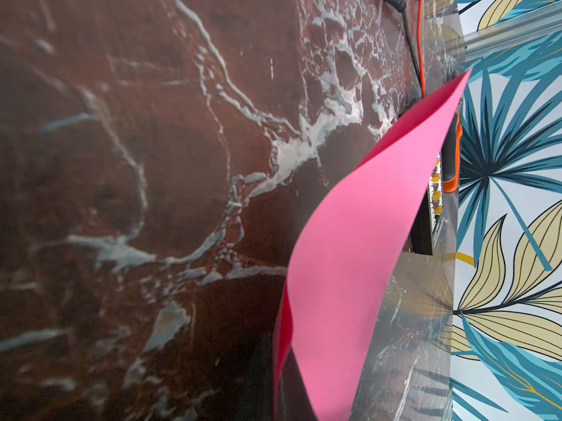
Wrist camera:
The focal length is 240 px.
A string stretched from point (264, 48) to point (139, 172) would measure 6.7 centimetres.
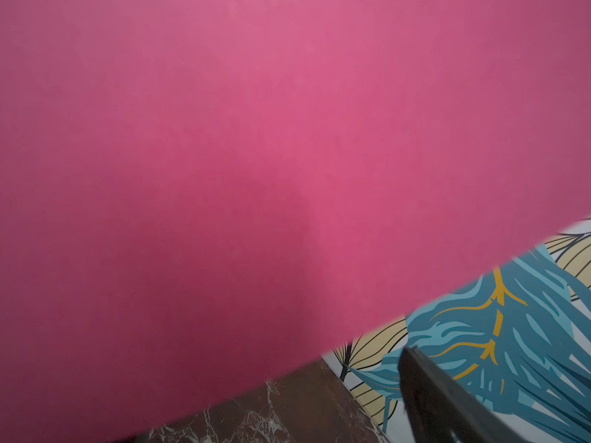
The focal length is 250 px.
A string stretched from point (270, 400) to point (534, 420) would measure 42.1 centimetres.
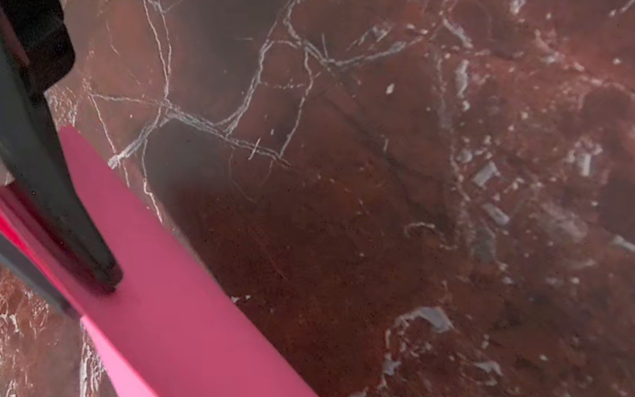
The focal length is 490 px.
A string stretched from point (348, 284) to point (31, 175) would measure 11.1 centimetres.
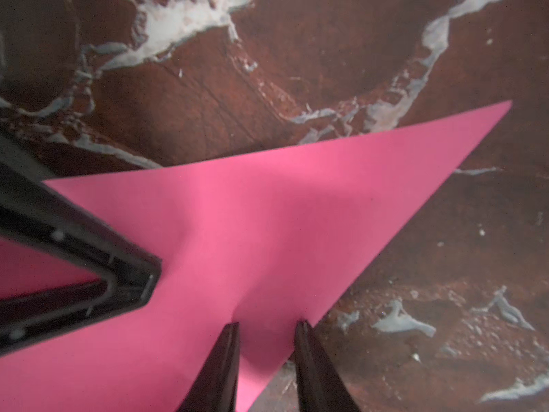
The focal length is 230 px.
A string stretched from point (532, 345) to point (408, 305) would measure 5.6 centimetres.
